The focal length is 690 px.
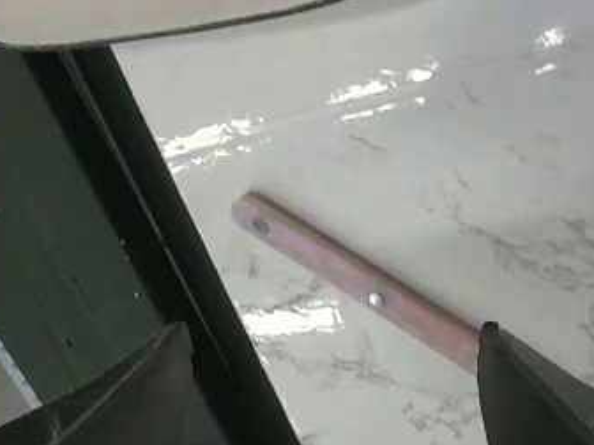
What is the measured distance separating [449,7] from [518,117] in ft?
0.111

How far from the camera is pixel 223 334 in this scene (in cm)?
28.4

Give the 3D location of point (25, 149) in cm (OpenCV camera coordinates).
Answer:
(-10.4, -2.8, 27.5)

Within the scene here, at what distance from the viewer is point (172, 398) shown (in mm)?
134

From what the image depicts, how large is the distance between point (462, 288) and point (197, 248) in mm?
104

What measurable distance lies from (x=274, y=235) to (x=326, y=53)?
64 mm

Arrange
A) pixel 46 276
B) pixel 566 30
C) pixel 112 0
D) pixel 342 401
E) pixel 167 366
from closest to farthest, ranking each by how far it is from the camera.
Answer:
pixel 167 366 < pixel 566 30 < pixel 112 0 < pixel 342 401 < pixel 46 276

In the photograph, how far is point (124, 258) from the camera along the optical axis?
28.1cm

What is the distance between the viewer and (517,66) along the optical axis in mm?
176

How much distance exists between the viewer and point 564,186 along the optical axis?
0.184 metres

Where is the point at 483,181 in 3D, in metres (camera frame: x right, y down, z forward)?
(0.053, -0.012, 0.195)

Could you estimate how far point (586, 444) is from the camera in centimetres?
8.3

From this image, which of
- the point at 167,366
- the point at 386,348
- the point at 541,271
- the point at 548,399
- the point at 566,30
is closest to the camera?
the point at 548,399

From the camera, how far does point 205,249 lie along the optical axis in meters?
0.263

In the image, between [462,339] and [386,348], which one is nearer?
[462,339]

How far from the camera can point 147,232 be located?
10.83 inches

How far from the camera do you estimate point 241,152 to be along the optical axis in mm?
232

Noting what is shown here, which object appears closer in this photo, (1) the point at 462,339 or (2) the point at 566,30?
(2) the point at 566,30

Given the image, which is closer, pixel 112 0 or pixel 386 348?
pixel 112 0

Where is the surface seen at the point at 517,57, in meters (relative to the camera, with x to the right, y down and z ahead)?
(0.056, -0.042, 0.174)

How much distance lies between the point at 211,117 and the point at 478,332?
4.40 inches

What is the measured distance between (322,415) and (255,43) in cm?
14.9

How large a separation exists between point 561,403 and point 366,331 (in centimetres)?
14.7
